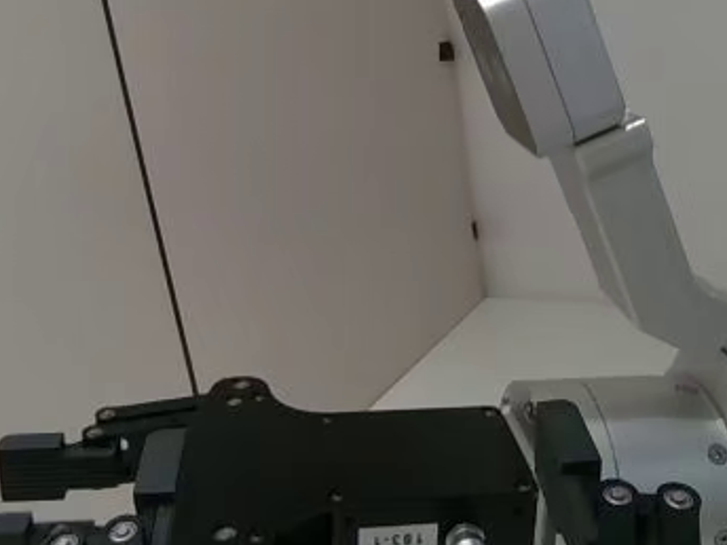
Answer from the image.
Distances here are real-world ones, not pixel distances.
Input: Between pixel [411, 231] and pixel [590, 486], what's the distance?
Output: 56.4 cm
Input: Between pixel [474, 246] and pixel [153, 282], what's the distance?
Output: 42.1 cm
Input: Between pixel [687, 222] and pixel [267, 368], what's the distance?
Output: 39.4 cm
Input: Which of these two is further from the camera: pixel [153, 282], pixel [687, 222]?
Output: pixel [687, 222]
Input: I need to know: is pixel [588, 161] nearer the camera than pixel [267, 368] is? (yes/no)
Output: yes
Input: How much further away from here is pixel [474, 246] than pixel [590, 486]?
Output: 66.5 cm
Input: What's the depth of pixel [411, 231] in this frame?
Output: 72.5 cm
